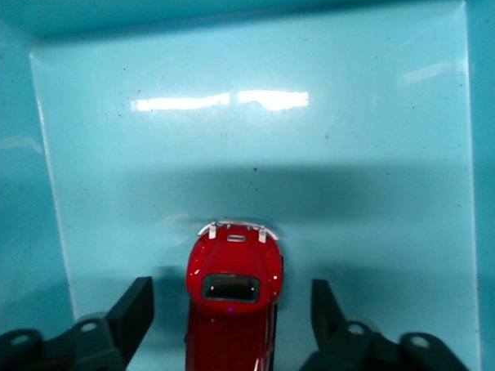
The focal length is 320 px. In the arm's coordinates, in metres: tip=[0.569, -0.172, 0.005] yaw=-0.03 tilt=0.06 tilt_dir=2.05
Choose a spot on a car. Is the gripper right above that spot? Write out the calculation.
Car: at (235, 262)
Where the gripper would land: (234, 291)
Gap right in the picture ≈ 0.003 m
Gap up in the picture ≈ 0.023 m
Picture right, in the arm's axes = (cos(yaw), sin(yaw)) = (cos(-0.03), sin(-0.03)) = (1.000, -0.030)
Picture up, in the arm's axes = (-sin(yaw), cos(yaw)) = (0.030, 1.000)
Move = gap right * picture right + gap up * picture up = 0.003 * (1.000, -0.030) + 0.023 * (0.030, 1.000) = (0.004, 0.023) m
Goal = tip + move = (0.569, -0.172) + (0.004, 0.023) = (0.573, -0.149) m
Length of the move = sqrt(0.004^2 + 0.023^2) = 0.023 m
Lined up (within 0.02 m)? 0.023 >= 0.02, so no
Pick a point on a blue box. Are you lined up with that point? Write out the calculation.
Blue box: at (336, 113)
Where the gripper would land: (234, 291)
Gap right in the picture ≈ 0.053 m
Gap up in the picture ≈ 0.091 m
Picture right, in the arm's axes = (cos(yaw), sin(yaw)) = (cos(-0.03), sin(-0.03)) = (1.000, -0.030)
Picture up, in the arm's axes = (-sin(yaw), cos(yaw)) = (0.030, 1.000)
Move = gap right * picture right + gap up * picture up = 0.053 * (1.000, -0.030) + 0.091 * (0.030, 1.000) = (0.056, 0.089) m
Goal = tip + move = (0.569, -0.172) + (0.056, 0.089) = (0.625, -0.083) m
Length of the move = sqrt(0.056^2 + 0.089^2) = 0.105 m
Lined up (within 0.02 m)? 0.105 >= 0.02, so no
